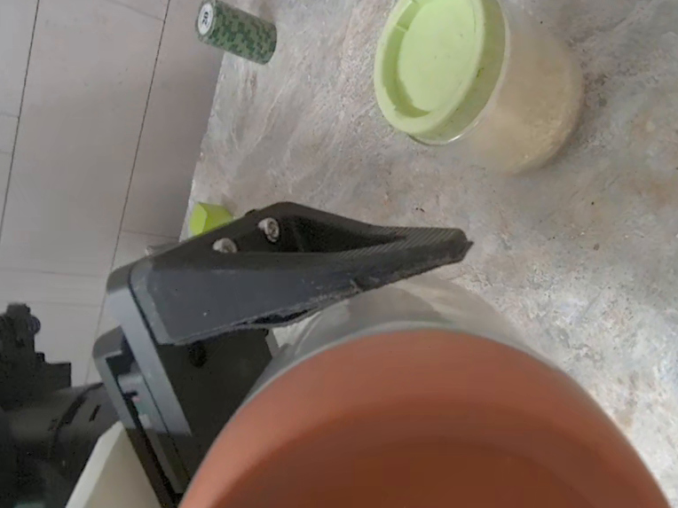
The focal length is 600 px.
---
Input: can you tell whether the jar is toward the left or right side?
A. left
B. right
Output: B.
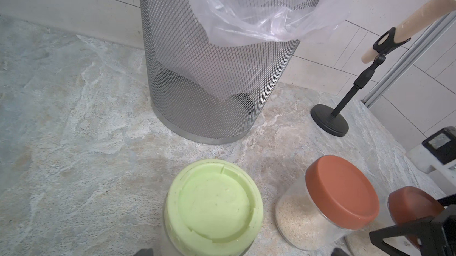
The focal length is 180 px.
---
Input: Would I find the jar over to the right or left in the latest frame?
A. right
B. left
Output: A.
